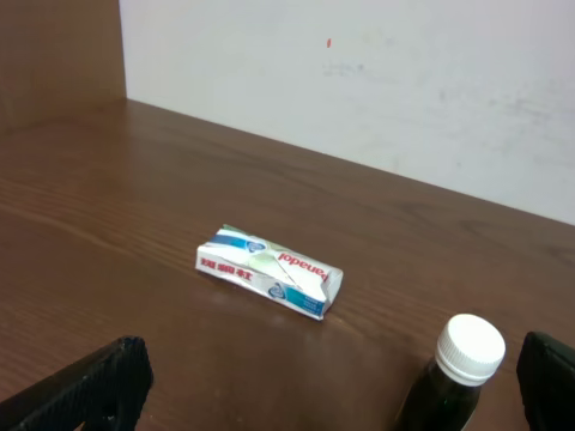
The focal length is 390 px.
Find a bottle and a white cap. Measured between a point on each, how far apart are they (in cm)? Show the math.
Bottle: pixel (443, 395), depth ≈ 19.1 cm
White cap: pixel (470, 345), depth ≈ 18.3 cm
Difference in the image plane ≈ 2.9 cm
Depth difference = 19.1 − 18.3 = 0.8 cm
Straight-line distance = √(difference in the image plane² + depth difference²) = √(2.9² + 0.8²) = 3.0 cm
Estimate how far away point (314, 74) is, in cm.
57.2
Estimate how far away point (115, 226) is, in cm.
38.8
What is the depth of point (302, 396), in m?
0.27
